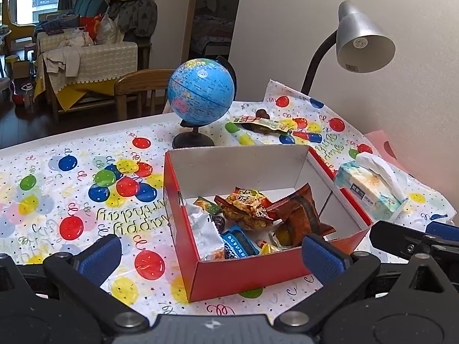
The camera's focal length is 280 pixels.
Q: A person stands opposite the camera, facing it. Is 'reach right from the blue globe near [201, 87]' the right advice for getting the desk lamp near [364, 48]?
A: No.
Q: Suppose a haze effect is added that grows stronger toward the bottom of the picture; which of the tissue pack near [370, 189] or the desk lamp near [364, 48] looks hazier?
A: The tissue pack.
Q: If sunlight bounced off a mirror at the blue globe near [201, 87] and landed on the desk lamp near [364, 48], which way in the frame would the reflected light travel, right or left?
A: Right.
